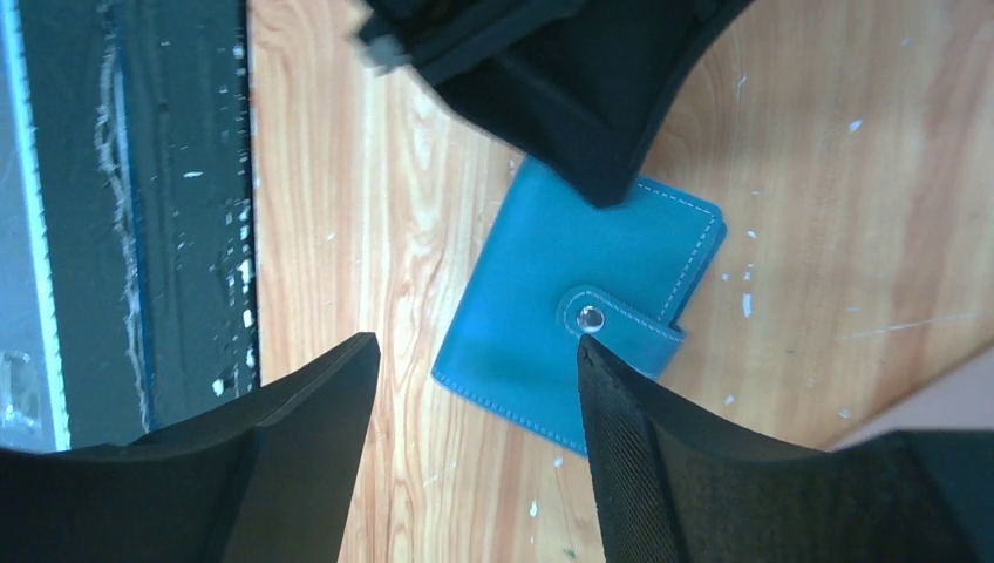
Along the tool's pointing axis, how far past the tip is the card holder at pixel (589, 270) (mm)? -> 36 mm
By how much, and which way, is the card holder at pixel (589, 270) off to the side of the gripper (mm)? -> Right 40 mm
